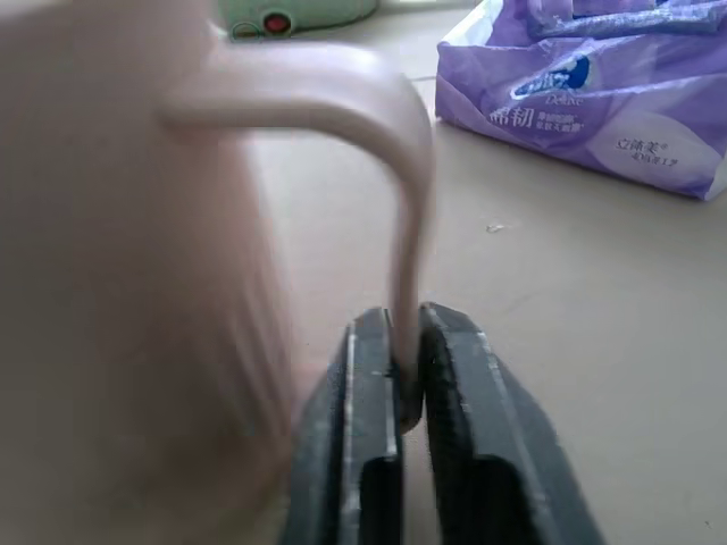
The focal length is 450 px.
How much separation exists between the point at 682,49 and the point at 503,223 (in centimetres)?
8.6

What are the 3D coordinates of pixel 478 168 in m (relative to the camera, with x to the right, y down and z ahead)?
(0.052, -0.044, 0.192)

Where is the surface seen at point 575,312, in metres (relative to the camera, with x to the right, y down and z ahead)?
(0.063, 0.012, 0.129)

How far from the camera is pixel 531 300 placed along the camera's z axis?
0.13 m

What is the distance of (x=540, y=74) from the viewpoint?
192mm

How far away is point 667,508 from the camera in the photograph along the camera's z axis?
0.290ft

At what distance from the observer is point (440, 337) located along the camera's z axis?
0.08m

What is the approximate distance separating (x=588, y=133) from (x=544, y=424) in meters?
0.15

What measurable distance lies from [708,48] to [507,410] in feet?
0.53

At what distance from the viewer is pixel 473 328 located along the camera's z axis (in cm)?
7.8

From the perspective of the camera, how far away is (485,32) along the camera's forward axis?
0.709 ft

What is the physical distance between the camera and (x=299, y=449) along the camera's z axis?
6.2 cm

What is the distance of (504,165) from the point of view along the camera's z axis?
192 mm

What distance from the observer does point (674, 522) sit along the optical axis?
3.40 inches

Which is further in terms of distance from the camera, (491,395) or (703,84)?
(703,84)

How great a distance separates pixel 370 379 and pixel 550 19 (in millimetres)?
206

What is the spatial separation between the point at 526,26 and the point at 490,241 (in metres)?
0.12

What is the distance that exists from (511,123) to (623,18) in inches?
2.15

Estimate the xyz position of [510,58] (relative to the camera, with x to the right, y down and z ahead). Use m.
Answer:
(0.070, -0.097, 0.202)

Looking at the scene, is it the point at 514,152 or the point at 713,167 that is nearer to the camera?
the point at 713,167

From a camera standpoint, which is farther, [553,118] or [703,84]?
[553,118]

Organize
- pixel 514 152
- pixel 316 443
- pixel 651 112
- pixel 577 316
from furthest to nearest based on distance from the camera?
1. pixel 514 152
2. pixel 651 112
3. pixel 577 316
4. pixel 316 443

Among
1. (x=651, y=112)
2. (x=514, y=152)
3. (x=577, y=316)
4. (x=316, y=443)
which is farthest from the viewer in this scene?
(x=514, y=152)
